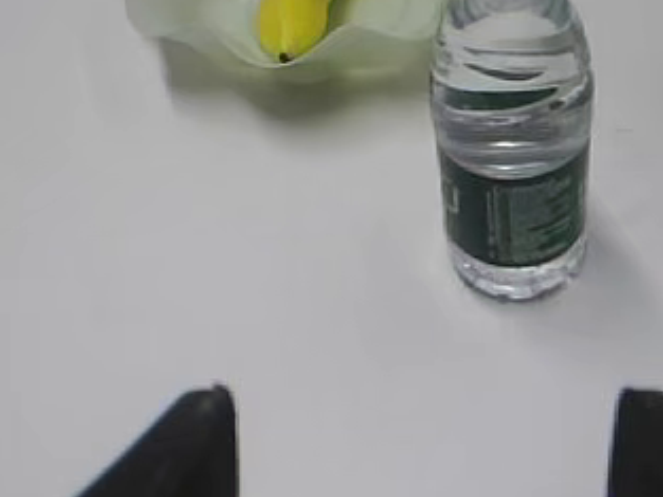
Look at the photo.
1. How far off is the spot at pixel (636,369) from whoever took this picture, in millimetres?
Around 401 millimetres
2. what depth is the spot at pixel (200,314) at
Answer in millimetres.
Around 448 millimetres
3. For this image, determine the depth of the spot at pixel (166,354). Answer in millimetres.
Around 438 millimetres
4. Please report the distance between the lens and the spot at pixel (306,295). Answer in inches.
Around 17.6 inches
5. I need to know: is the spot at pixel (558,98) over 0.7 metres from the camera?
No
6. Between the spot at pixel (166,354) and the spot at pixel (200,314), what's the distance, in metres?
Around 0.022 metres
